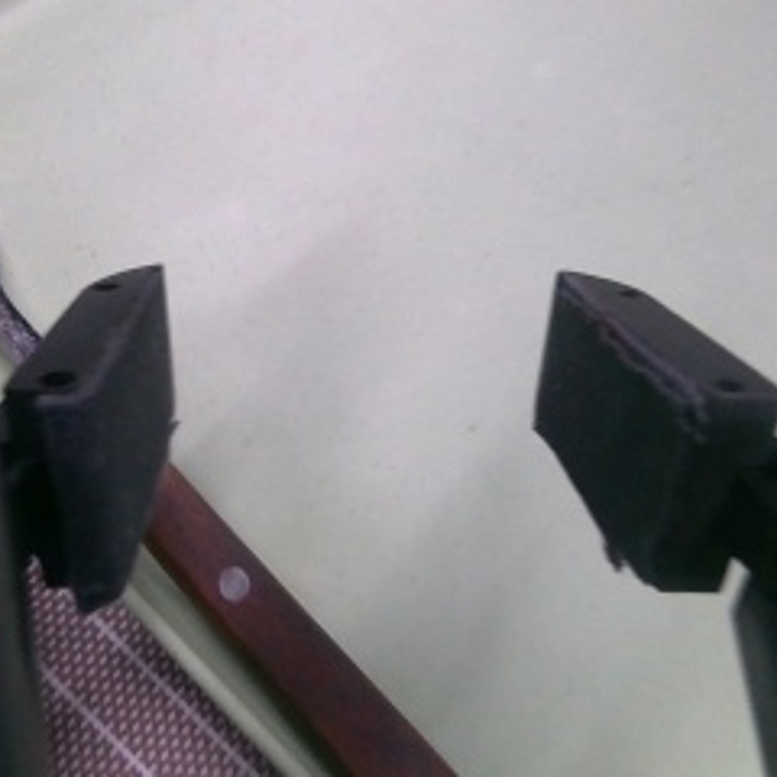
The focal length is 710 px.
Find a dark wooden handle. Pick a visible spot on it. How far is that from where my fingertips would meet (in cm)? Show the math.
Where the fingertips would meet: pixel (342, 358), depth ≈ 10.8 cm
Dark wooden handle: pixel (370, 739), depth ≈ 12.8 cm
Forward = object depth − fingertip depth = 12.8 − 10.8 = 2.0 cm
Right of the fingertips ≈ 0.6 cm
Down from the fingertips ≈ 6.9 cm
Total distance = √(forward² + right² + down²) = √(2.0² + 0.6² + 6.9²) = 7.2 cm
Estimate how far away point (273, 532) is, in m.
0.143
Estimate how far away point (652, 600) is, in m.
0.155
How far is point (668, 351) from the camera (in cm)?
8.6
